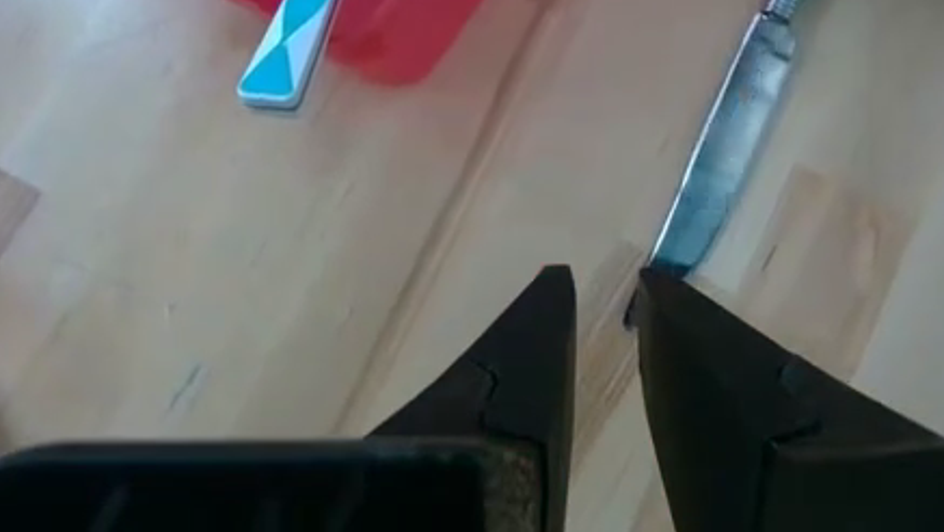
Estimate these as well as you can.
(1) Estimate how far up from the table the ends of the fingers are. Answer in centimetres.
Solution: The drop is 12.5 centimeters.
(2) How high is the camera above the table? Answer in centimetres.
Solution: It's 23.6 centimeters up.
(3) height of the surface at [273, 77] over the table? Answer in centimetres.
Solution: Its height is 8.1 centimeters.
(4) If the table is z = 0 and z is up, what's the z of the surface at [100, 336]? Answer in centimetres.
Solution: Its height is 0.0 centimeters.
